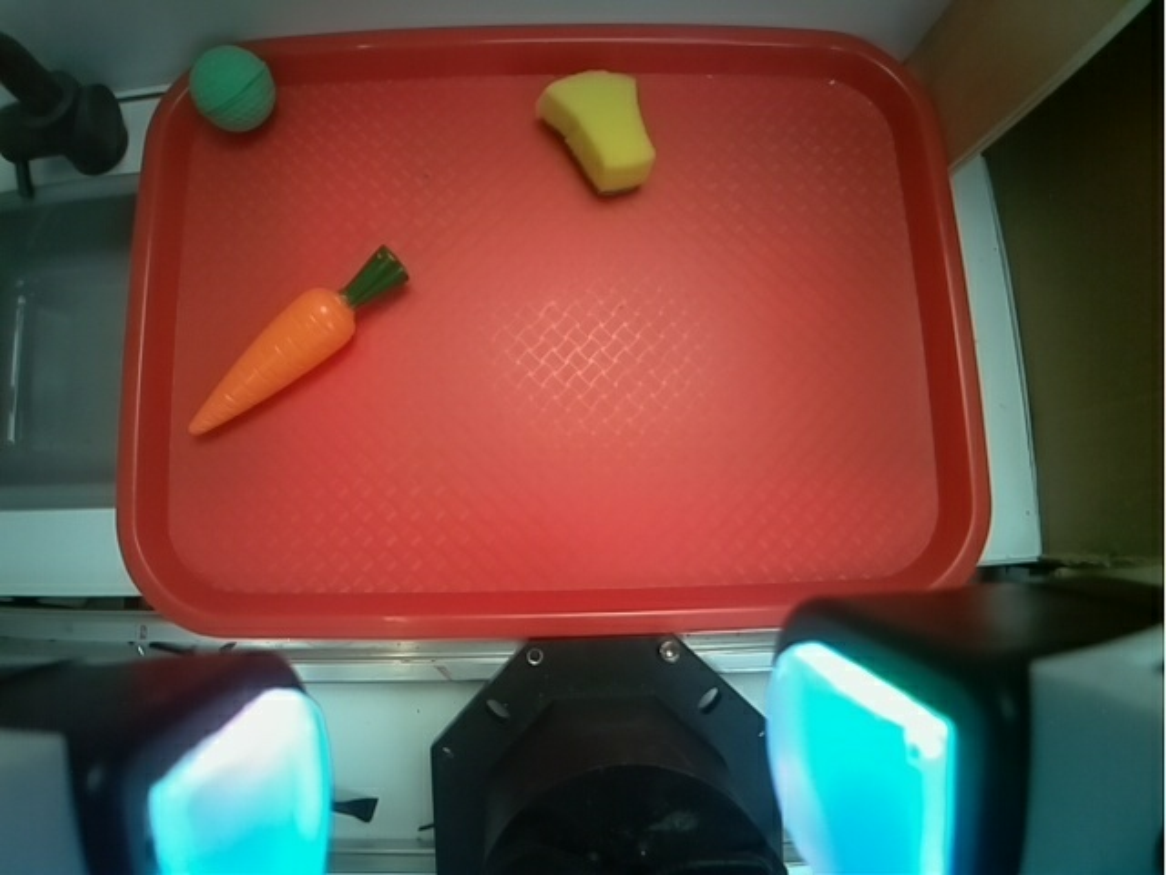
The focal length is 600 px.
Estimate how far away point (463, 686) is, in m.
0.277
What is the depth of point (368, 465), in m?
0.288
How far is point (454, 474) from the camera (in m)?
0.289
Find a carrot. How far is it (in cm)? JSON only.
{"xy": [314, 327], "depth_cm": 27.1}
